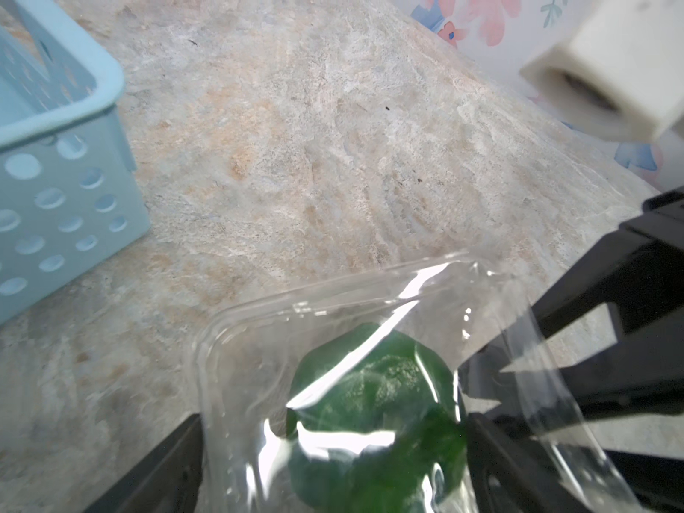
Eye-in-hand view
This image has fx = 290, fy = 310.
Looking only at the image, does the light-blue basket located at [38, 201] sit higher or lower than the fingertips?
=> higher
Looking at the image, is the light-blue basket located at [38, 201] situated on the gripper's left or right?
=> left
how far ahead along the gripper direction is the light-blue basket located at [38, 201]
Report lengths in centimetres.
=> 4.3
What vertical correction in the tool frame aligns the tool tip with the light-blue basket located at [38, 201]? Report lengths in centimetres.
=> 5.8 up
